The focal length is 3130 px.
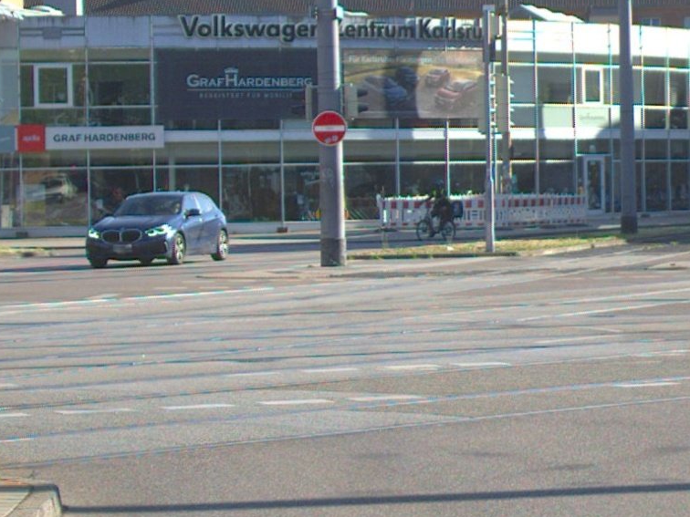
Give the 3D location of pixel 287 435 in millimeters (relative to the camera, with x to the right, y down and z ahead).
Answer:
(-349, 1059, 18907)

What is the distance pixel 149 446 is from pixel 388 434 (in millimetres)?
1594

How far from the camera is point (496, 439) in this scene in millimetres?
18571

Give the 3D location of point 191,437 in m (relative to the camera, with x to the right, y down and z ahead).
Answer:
(-0.91, 1.06, 18.74)

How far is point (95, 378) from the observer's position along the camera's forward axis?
24615 millimetres

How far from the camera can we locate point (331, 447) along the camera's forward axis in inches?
716

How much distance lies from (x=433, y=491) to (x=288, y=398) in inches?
244

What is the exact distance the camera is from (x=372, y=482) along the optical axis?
16.2 metres

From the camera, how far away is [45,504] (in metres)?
14.0

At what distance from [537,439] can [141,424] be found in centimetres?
268

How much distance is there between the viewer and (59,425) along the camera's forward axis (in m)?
19.8

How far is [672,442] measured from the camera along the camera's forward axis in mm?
18403

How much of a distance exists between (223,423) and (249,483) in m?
3.61

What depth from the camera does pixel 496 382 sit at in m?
23.5

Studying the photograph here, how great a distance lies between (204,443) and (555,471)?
243 centimetres

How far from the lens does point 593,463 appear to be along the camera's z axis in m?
17.3

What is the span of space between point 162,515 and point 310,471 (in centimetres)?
200

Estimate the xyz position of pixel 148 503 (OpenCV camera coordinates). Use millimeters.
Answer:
(-943, 1170, 15073)
